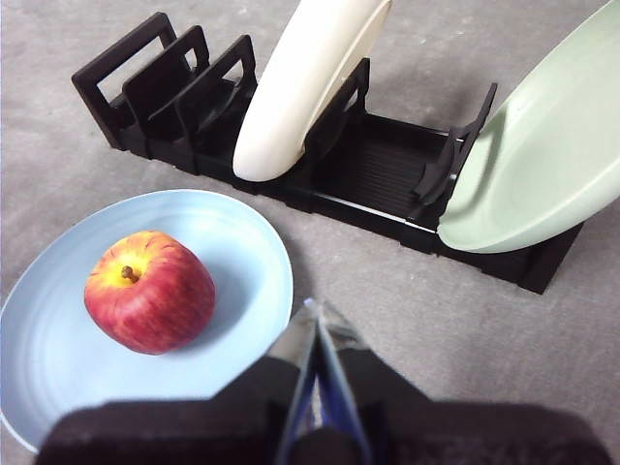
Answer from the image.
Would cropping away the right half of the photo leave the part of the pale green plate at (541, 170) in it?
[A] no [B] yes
A
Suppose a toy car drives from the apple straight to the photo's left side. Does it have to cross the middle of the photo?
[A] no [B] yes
A
